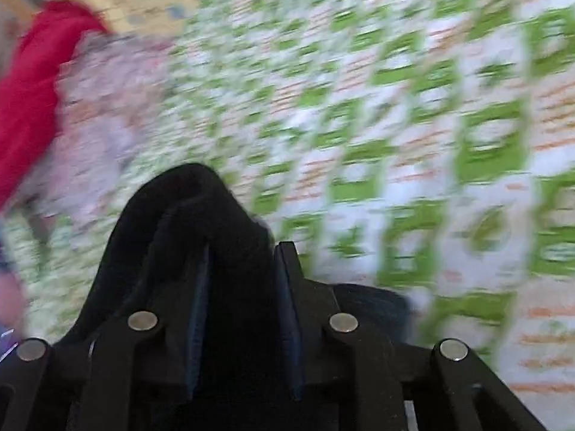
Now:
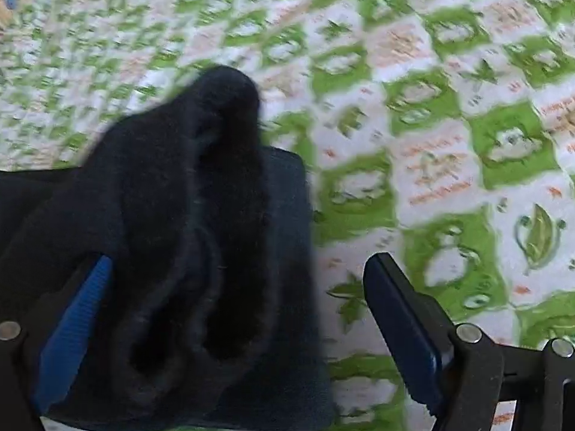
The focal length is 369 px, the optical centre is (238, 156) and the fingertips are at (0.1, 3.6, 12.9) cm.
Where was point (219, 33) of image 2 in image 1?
[370, 64]
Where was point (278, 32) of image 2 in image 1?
[431, 68]
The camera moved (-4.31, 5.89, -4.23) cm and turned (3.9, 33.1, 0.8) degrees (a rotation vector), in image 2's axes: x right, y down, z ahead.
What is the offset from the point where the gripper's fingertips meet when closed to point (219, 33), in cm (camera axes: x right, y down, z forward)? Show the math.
In image 1: (370, 64)
Lens distortion: too large to triangulate
Depth by eye ~ 32.0 cm
Right of the camera ~ -1.7 cm
Down from the camera ~ -11.1 cm
Offset = (right, down, depth) - fingertips = (-1.7, -11.1, 32.0) - (0.1, 3.6, 12.9) = (-1.8, -14.7, 19.1) cm
Would closing now pinch that exact spot? no
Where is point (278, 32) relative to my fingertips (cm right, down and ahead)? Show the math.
In image 1: (431, 68)
Lens distortion: too large to triangulate
Depth by eye ~ 28.3 cm
Right of the camera ~ 3.2 cm
Down from the camera ~ -10.0 cm
Offset = (right, down, depth) - fingertips = (3.2, -10.0, 28.3) - (0.1, 3.6, 12.9) = (3.1, -13.6, 15.4) cm
Would closing now pinch that exact spot? no
